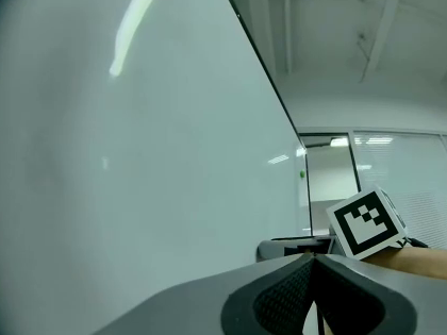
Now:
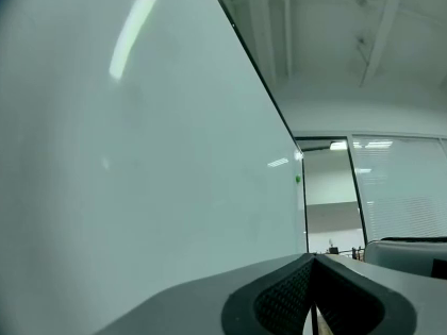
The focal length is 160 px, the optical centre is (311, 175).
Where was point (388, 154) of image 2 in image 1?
[389, 150]
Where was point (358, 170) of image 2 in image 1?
[359, 167]
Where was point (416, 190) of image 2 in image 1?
[418, 187]
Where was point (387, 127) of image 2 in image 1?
[388, 123]
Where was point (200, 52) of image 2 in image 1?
[207, 42]
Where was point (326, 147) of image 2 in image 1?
[326, 143]
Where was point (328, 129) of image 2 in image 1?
[329, 125]
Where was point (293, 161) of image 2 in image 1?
[294, 157]
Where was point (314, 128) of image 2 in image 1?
[315, 124]
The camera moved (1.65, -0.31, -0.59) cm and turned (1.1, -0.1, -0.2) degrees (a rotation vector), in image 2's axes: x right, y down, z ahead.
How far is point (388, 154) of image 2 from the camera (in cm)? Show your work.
Same point in image 1: (389, 150)
Lens distortion: too large to triangulate
Depth by eye ≈ 157.8 cm
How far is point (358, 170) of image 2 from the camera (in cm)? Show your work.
Same point in image 1: (359, 167)
Lens distortion: small
Corrected for the turn = (359, 167) rotated by (-1.1, 0.1, 0.2) degrees = (359, 170)
Parallax in x = 359 - 358 = 1 px, too small to triangulate
Depth by eye ≈ 148.4 cm
